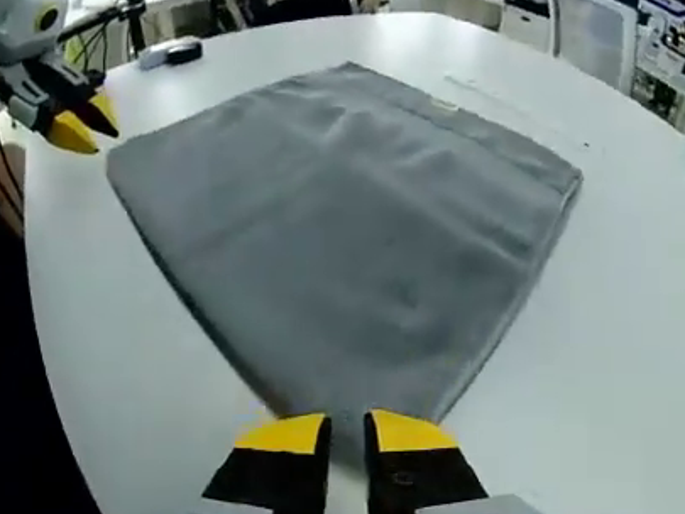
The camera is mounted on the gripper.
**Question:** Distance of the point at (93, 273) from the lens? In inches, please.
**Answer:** 7.9 inches.

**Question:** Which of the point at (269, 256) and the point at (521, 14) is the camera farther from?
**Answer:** The point at (521, 14).

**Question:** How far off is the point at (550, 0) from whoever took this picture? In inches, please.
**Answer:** 34.4 inches.

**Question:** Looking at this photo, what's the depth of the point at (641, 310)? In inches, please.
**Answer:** 8.0 inches.

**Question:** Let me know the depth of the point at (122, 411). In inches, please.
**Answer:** 5.7 inches.

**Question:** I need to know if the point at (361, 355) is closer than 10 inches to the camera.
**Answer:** Yes.

